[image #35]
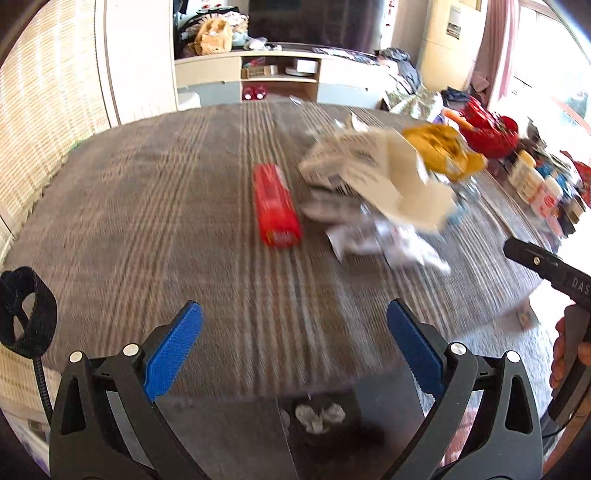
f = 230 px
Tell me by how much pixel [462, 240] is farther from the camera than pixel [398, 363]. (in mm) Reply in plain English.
Just about 83 mm.
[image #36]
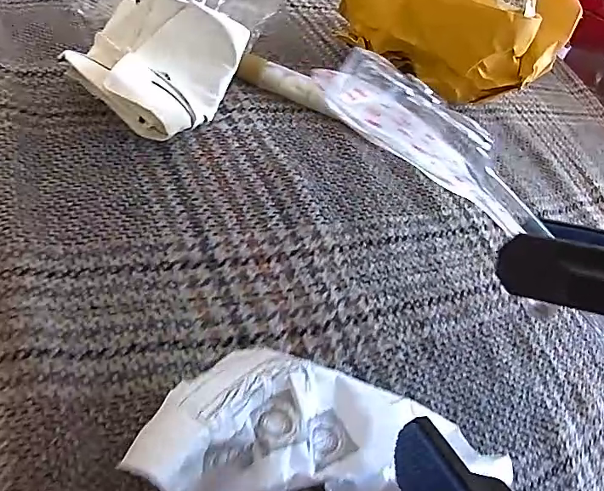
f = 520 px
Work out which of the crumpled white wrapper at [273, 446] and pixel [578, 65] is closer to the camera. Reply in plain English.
The crumpled white wrapper at [273, 446] is the nearer one.
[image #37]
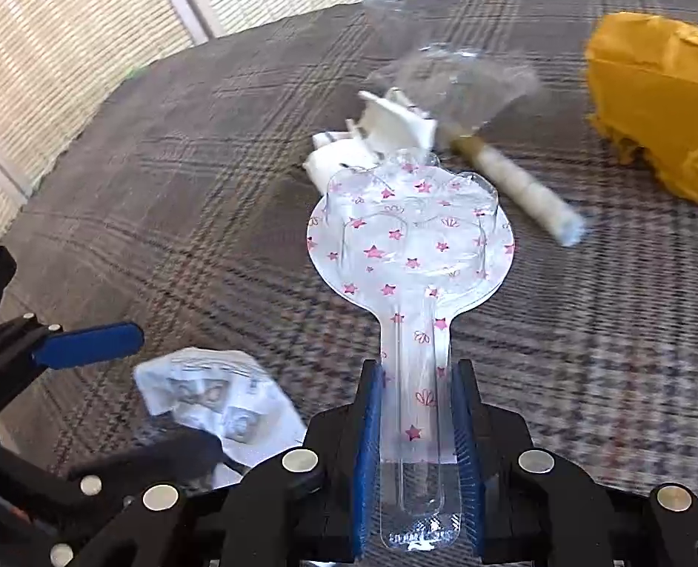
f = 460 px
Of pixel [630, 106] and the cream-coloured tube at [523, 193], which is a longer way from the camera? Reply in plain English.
The cream-coloured tube at [523, 193], it's more distant.
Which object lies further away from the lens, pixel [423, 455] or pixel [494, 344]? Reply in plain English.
Probably pixel [494, 344].
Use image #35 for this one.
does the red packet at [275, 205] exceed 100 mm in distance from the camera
yep
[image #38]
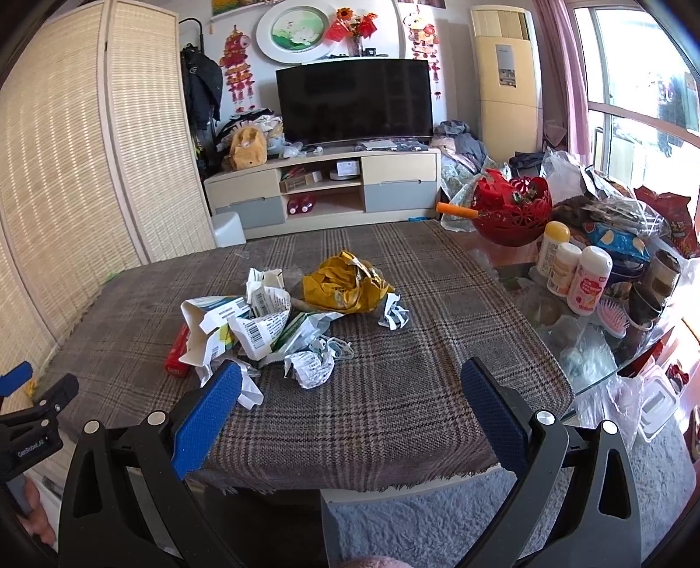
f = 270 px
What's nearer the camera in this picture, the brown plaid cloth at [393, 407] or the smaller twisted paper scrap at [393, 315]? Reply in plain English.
The brown plaid cloth, it seems.
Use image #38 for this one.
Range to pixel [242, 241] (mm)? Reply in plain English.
About 1496 mm.
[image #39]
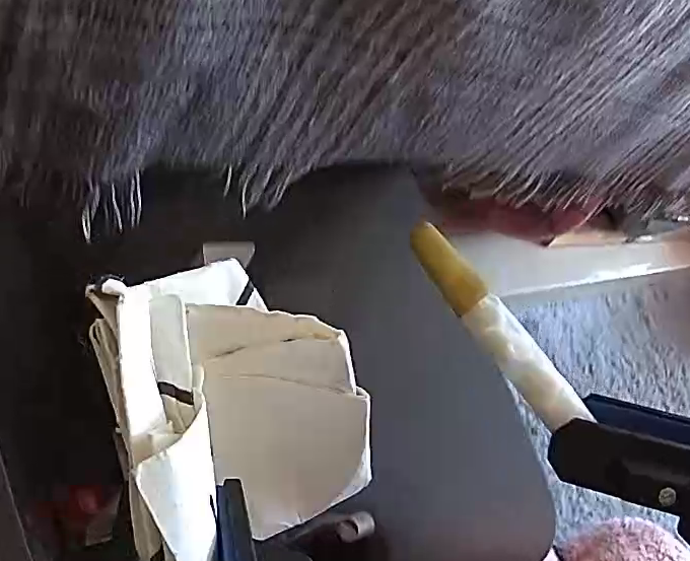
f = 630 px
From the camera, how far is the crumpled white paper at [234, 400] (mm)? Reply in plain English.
It's 116 mm away.
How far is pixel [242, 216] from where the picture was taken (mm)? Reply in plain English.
Pixel [242, 216] sits about 235 mm away.
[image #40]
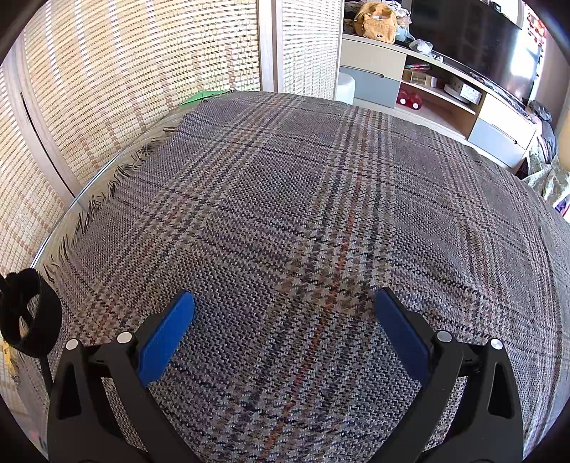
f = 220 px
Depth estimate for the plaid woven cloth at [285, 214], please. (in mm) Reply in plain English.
The plaid woven cloth at [285, 214] sits about 165 mm away.
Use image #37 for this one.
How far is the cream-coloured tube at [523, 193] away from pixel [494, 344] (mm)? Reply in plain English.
About 73 mm apart.
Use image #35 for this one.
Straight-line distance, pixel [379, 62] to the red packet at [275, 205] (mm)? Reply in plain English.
Approximately 1934 mm.
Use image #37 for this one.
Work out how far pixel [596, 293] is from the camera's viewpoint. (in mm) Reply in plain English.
About 157 mm.
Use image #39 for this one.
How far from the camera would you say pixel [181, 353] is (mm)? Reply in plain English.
About 109 mm.
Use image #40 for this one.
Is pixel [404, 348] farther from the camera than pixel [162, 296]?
nope
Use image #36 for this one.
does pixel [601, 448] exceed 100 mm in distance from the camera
yep
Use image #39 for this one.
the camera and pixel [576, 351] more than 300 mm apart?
yep
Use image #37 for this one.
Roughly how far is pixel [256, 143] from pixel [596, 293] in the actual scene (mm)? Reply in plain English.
Close to 257 mm.
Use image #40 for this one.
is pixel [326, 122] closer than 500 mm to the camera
yep
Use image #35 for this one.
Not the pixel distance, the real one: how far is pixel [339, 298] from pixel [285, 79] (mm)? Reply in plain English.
About 1531 mm apart.
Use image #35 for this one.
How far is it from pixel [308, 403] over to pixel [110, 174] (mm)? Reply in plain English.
About 380 mm, straight-line.
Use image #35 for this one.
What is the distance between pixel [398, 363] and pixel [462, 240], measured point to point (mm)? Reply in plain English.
173 mm or so.
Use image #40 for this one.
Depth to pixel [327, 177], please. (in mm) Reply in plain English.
Roughly 189 mm.
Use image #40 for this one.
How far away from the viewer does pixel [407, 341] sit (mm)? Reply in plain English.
About 74 mm from the camera.
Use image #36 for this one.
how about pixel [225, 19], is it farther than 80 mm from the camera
yep
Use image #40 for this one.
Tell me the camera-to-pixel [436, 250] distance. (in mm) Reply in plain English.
It's about 144 mm away.
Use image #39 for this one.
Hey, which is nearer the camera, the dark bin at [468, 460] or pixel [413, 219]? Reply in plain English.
Looks like the dark bin at [468, 460].
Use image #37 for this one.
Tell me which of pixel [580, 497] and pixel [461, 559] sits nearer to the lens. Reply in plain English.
The closer one is pixel [580, 497].
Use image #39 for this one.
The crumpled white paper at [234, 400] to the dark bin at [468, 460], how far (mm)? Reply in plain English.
Looks like 146 mm.
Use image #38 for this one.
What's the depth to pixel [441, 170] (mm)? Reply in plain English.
I'd estimate 1484 mm.
